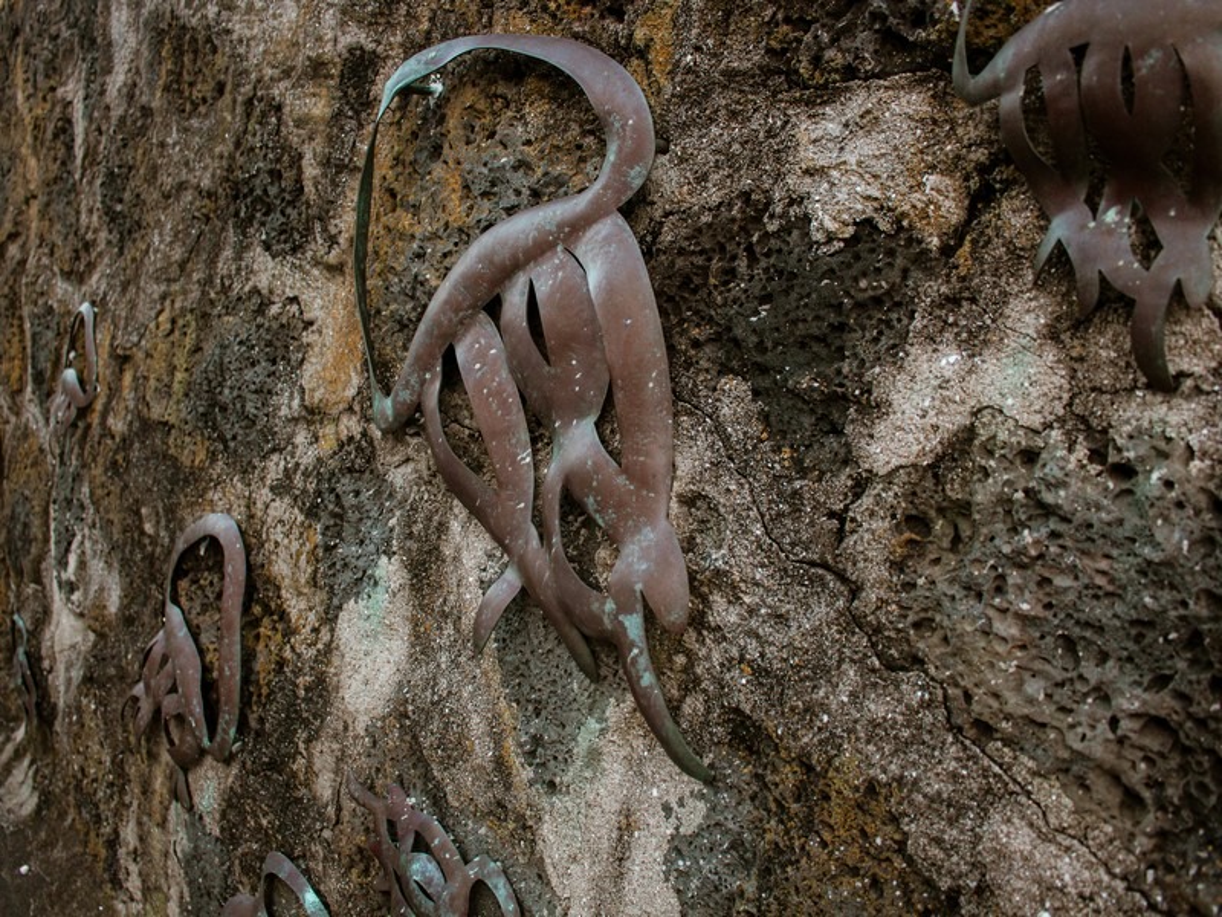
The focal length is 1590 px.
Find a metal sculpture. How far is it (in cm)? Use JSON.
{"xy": [556, 384], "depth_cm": 101.6}
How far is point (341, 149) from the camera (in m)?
1.20
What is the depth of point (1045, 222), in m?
0.90
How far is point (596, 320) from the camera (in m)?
1.00
